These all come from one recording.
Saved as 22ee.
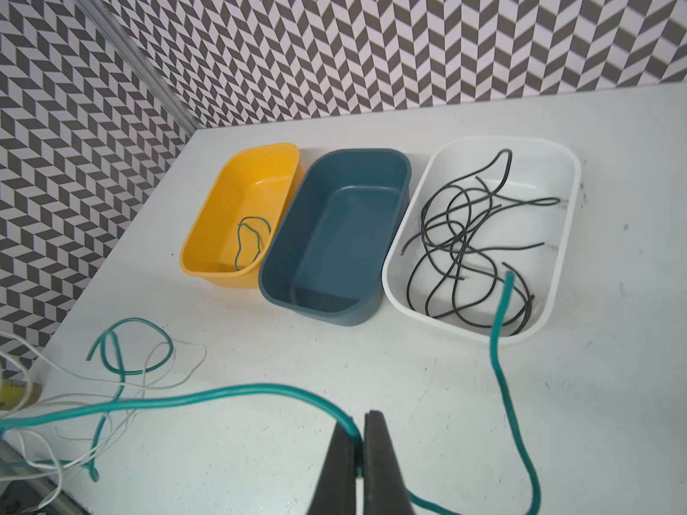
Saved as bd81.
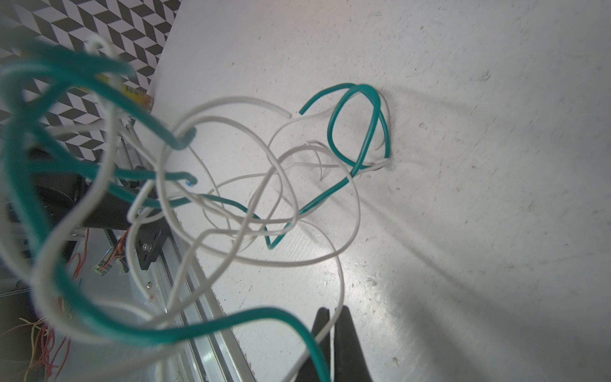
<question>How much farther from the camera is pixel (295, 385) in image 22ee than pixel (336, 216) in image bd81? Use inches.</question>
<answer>8.1 inches</answer>
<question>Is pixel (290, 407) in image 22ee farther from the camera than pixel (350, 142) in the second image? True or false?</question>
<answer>true</answer>
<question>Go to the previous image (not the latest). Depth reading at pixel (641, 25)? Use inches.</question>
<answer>14.0 inches</answer>
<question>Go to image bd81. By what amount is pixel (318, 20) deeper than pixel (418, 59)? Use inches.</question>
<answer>2.8 inches</answer>
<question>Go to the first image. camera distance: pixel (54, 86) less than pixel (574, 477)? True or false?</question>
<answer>false</answer>
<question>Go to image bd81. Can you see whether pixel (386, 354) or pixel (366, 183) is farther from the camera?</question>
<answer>pixel (366, 183)</answer>
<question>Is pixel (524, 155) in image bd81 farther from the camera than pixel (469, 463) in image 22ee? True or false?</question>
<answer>false</answer>
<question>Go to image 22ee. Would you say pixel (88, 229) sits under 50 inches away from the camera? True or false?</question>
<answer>true</answer>
